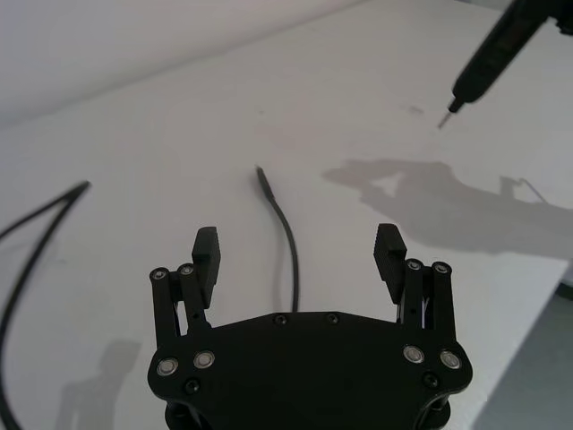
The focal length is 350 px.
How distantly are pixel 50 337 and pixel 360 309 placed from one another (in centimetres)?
24.0

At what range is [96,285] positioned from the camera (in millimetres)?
301

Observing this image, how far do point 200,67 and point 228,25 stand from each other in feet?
0.28

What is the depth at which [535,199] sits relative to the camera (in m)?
0.33

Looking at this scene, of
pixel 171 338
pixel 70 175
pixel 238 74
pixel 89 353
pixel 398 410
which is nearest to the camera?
pixel 398 410

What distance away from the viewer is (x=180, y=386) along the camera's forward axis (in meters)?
0.09

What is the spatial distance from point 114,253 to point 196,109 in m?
0.24

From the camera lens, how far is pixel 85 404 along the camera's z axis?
0.23 metres

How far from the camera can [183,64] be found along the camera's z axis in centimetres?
55.9

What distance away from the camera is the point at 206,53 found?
563 millimetres

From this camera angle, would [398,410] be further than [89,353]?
No

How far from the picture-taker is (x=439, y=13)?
71.0cm

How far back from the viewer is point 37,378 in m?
0.24

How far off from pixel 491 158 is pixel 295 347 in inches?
14.34

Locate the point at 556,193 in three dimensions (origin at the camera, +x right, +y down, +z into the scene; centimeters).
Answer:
(26.3, -2.2, 33.8)

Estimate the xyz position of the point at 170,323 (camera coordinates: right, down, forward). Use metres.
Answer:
(-0.042, 0.039, 0.127)

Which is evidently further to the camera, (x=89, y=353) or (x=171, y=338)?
(x=89, y=353)

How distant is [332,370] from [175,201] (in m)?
0.30

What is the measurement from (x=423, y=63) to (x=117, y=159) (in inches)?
18.36

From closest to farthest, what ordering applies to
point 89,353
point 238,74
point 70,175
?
point 89,353 → point 70,175 → point 238,74

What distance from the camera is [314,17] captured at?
0.71 m

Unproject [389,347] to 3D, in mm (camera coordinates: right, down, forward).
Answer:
(30, 38, 103)

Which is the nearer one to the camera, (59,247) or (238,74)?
(59,247)
